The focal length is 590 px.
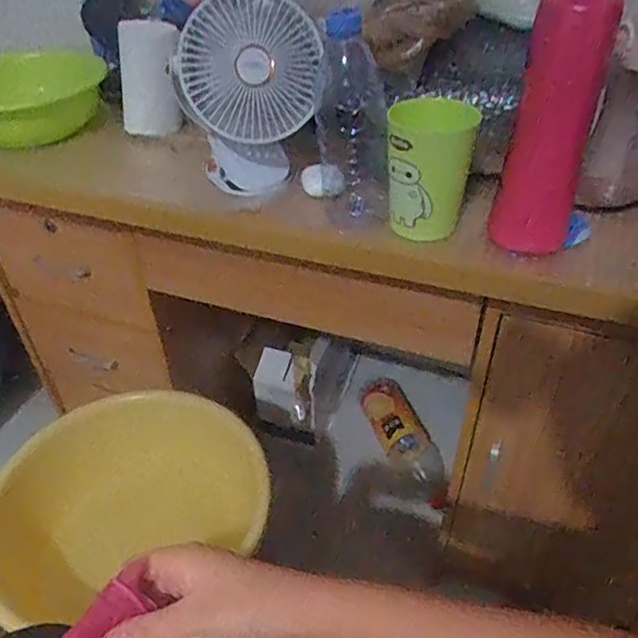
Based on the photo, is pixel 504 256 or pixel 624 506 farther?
pixel 624 506

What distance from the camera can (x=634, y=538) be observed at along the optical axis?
2.793 feet

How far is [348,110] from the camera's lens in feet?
1.84

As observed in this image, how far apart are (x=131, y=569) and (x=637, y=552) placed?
2.579 ft

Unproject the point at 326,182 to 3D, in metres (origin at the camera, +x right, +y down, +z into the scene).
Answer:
(0.008, -0.144, 0.623)

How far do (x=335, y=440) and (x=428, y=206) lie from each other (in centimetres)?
81.9

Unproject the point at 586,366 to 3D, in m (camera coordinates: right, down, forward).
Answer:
(0.287, 0.051, 0.639)

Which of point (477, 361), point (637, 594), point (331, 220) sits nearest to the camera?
point (331, 220)

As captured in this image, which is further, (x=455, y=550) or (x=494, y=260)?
(x=455, y=550)

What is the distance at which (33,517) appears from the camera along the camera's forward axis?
0.86 m

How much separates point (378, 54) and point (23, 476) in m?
0.75

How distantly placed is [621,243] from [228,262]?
1.427 ft

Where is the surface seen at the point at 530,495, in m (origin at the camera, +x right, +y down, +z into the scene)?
(0.306, 0.256, 0.859)

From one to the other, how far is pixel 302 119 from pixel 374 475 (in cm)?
87.1

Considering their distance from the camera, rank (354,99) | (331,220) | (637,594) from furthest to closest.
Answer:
(637,594) → (331,220) → (354,99)

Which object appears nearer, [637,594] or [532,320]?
[532,320]

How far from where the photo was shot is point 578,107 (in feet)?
1.50

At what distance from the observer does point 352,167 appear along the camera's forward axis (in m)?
0.59

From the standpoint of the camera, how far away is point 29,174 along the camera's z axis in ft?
2.58

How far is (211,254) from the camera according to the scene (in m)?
0.74

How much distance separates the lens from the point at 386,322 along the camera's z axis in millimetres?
722

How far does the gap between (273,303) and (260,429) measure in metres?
0.59

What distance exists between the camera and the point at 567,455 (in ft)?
2.56
